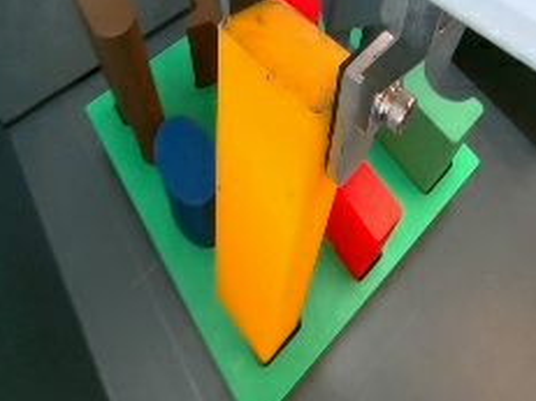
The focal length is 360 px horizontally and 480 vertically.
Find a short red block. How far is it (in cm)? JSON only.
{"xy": [363, 214], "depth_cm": 21.3}
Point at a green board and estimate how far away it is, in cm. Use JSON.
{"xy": [335, 297], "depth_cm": 24.6}
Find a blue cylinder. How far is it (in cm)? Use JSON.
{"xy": [184, 154], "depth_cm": 22.7}
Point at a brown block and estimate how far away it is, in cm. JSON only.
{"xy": [203, 22], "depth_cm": 26.8}
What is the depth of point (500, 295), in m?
0.300
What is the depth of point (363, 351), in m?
0.281
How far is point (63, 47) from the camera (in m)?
0.359
